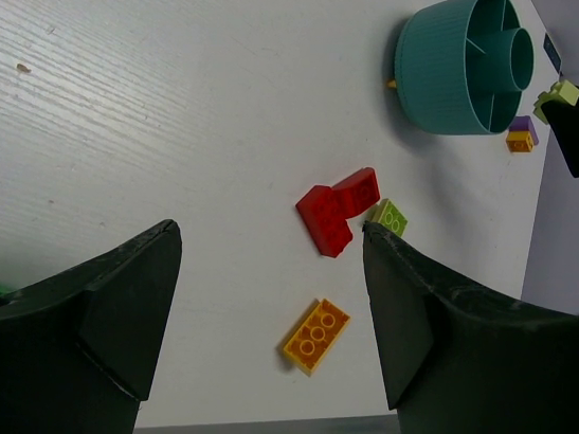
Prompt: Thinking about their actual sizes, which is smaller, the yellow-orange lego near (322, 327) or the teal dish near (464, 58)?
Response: yellow-orange lego

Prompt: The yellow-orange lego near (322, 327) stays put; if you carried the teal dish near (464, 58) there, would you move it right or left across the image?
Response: left

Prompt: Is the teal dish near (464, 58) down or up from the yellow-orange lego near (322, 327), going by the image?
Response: up

